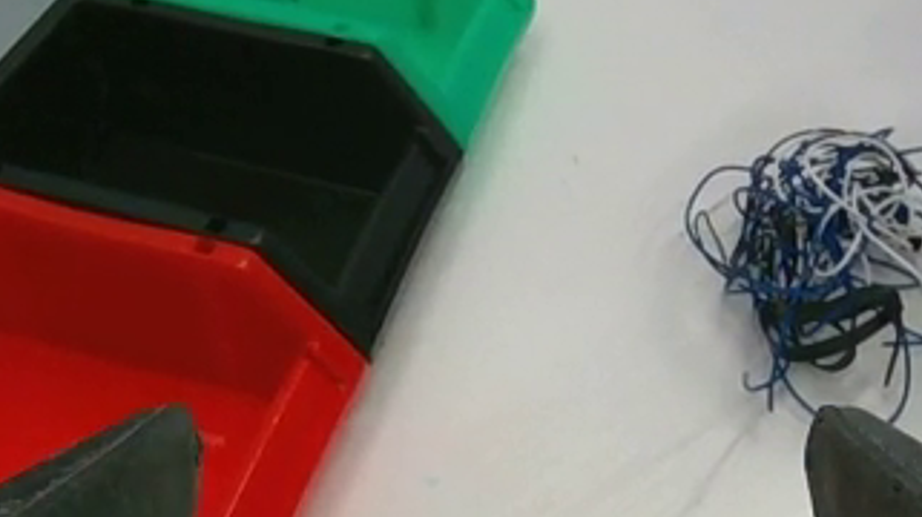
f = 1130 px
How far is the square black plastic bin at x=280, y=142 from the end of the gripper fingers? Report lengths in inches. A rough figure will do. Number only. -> 15
